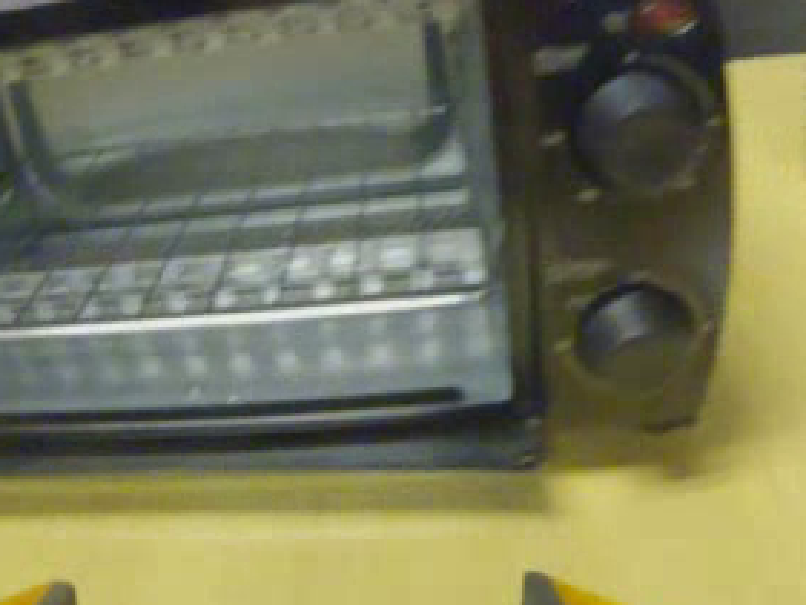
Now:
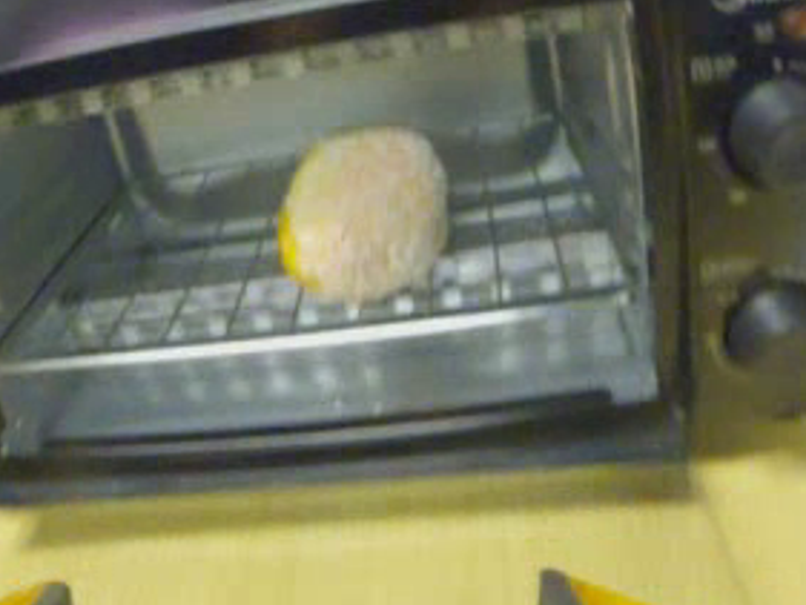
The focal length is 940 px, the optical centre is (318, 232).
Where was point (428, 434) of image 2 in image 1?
[284, 427]
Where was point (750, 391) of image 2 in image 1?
[608, 399]
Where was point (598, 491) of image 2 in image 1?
[448, 496]
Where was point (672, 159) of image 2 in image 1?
[521, 152]
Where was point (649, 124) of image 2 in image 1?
[499, 116]
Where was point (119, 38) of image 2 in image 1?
out of view
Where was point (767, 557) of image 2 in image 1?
[621, 570]
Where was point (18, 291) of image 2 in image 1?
out of view
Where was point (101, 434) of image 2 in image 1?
out of view
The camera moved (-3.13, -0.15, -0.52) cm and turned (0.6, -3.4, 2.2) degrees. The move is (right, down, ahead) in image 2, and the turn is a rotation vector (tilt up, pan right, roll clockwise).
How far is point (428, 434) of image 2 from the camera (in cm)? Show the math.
Match in image 1: (284, 427)
Lens distortion: too large to triangulate
Depth ≈ 31.6 cm
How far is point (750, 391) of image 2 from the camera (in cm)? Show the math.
Match in image 1: (608, 399)
Lens distortion: too large to triangulate
Depth ≈ 29.1 cm
